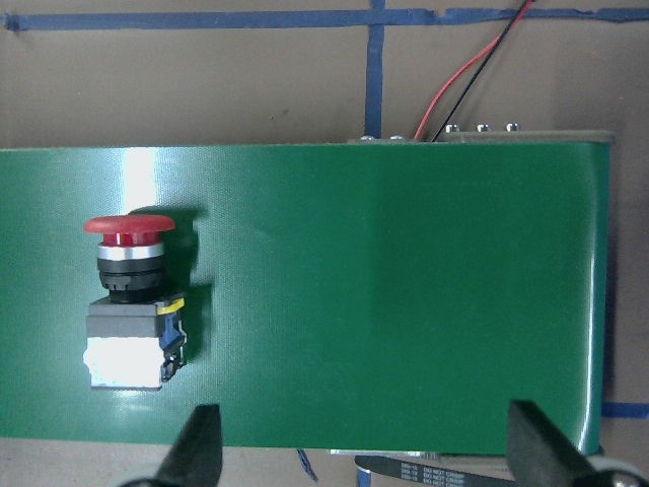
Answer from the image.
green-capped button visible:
No
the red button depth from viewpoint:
21.8 centimeters
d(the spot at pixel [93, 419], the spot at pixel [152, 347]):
6.6 centimeters
